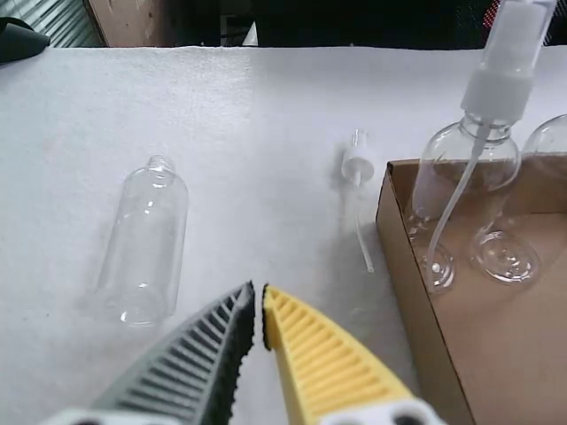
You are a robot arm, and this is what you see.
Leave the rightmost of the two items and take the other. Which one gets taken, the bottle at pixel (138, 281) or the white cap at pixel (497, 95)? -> the bottle
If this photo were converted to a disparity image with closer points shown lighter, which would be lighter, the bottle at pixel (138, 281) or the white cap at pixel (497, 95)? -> the white cap
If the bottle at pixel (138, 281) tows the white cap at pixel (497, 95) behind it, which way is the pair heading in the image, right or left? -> left
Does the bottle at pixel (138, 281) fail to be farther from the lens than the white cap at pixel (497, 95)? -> no
